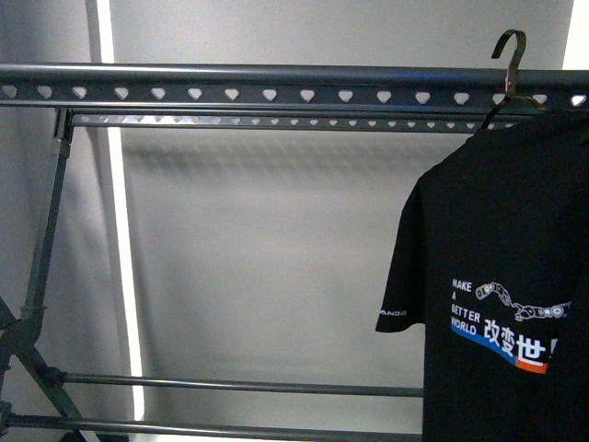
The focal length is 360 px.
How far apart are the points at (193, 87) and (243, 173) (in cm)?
60.0
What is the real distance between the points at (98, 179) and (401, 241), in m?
1.043
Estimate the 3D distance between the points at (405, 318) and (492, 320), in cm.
23.2
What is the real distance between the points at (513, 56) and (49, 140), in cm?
114.8
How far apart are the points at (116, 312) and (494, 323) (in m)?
1.366
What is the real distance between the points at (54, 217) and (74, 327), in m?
0.494
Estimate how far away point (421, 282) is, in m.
0.703
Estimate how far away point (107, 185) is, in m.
1.273
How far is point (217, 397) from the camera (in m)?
0.957
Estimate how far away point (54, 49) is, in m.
2.002
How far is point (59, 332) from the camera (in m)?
1.307
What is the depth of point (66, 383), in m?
1.070
